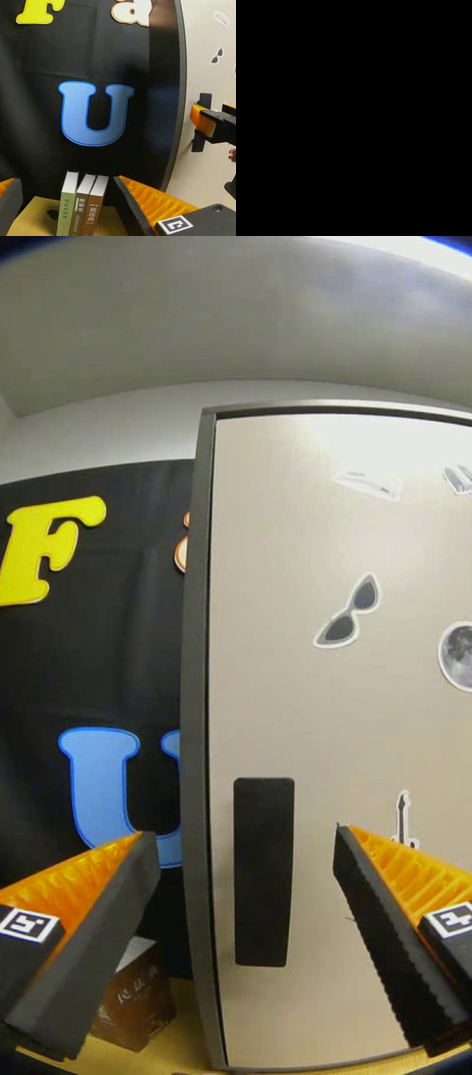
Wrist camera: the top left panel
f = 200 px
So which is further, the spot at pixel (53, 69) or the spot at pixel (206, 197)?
spot at pixel (53, 69)
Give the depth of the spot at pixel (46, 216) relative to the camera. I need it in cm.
67.7
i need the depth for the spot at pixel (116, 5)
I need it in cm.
84.5
